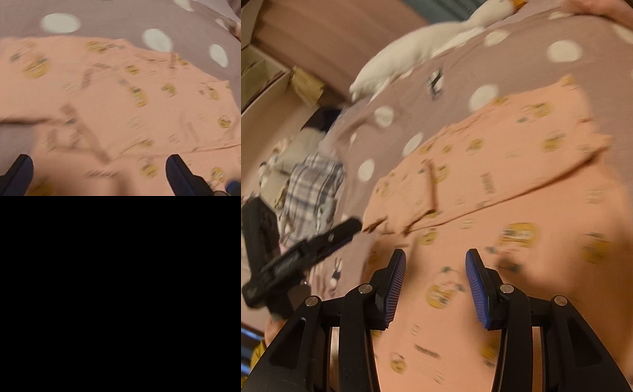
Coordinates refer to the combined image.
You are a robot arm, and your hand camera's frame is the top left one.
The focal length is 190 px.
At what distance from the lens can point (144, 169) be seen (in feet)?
0.630

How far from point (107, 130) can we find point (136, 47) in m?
0.200

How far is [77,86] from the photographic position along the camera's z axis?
230 mm

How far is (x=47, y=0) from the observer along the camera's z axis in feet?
1.070

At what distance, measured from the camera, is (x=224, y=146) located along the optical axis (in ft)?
0.862

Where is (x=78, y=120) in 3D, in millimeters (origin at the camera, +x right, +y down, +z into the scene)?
(-44, 24, 196)

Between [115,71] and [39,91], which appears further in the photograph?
[115,71]

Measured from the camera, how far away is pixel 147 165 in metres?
0.197

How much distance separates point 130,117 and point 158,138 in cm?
4.4

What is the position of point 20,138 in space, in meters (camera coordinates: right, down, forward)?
(-0.097, 0.039, 0.163)

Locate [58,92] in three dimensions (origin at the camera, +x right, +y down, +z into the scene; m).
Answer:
(-0.073, -0.007, 0.215)

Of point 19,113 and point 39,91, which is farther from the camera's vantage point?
point 39,91

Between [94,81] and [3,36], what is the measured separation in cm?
16.4

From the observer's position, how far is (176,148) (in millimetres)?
227

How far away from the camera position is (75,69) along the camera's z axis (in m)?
0.252

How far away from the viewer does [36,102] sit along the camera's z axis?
19.2 centimetres

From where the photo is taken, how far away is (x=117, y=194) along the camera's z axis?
0.164 m

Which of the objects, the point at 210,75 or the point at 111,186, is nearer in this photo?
the point at 111,186

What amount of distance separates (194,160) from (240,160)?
0.352 feet

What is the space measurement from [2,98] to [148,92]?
194mm

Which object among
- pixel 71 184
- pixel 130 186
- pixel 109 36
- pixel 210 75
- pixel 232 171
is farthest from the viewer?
pixel 210 75

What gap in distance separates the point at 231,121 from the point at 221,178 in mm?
122

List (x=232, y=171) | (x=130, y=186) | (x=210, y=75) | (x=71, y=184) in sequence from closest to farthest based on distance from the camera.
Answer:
(x=71, y=184) → (x=130, y=186) → (x=232, y=171) → (x=210, y=75)
